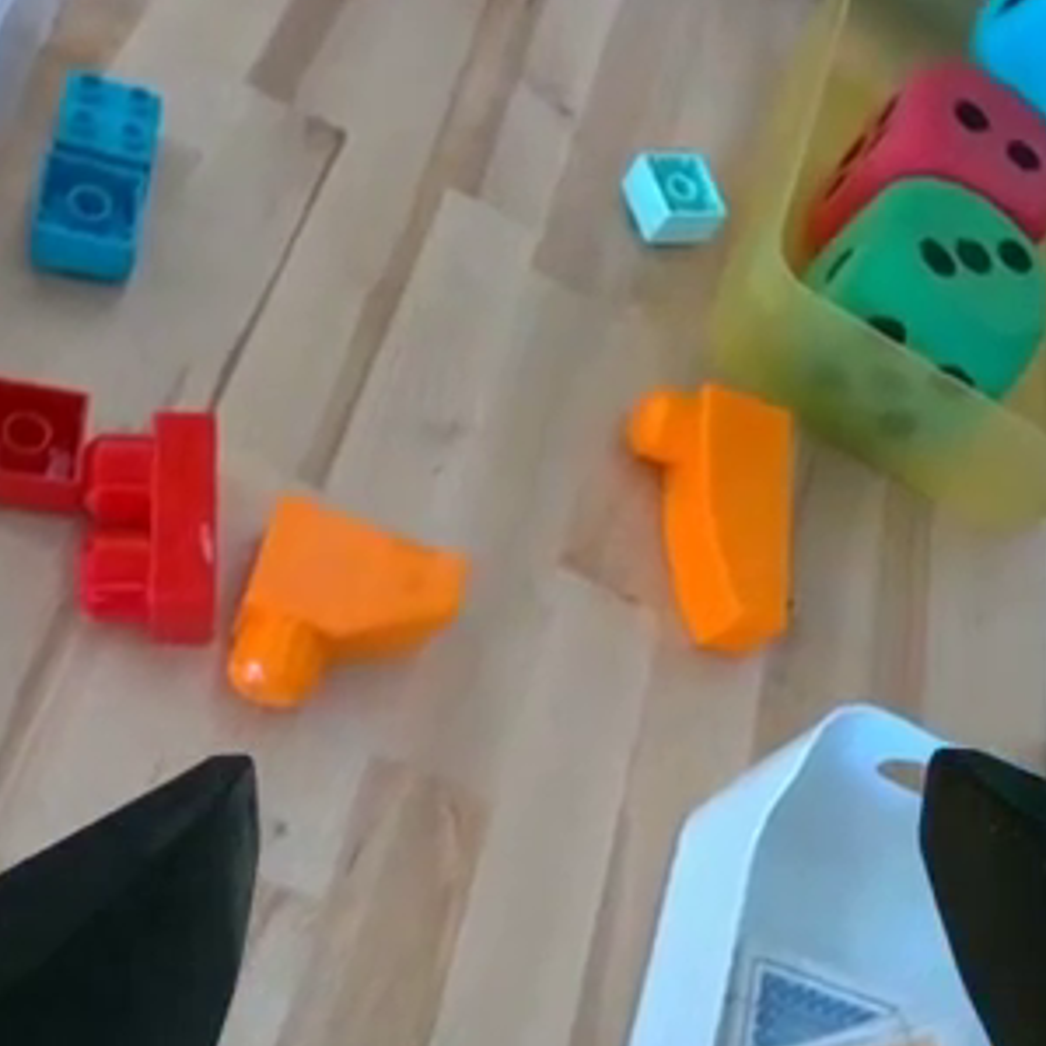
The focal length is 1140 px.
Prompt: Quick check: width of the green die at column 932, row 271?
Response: 3.3 inches

